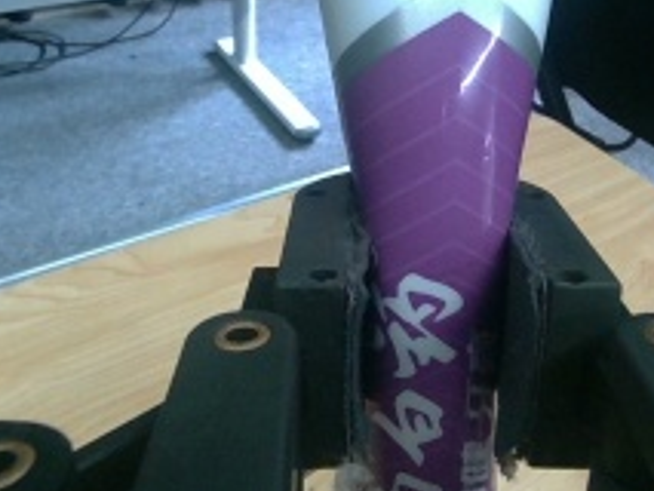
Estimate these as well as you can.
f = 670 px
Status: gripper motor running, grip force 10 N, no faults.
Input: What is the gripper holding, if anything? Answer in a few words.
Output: A purple and white tube
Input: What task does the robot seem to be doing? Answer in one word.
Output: Grasping
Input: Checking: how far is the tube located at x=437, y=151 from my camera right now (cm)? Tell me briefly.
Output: Around 8.3 cm.
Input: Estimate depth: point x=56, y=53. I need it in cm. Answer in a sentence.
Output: I'd say 180.0 cm.
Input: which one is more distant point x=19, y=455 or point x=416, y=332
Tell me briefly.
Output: Point x=416, y=332, by depth.
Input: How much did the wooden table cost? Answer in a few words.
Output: Can't tell from the photo
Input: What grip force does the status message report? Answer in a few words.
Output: 10 N
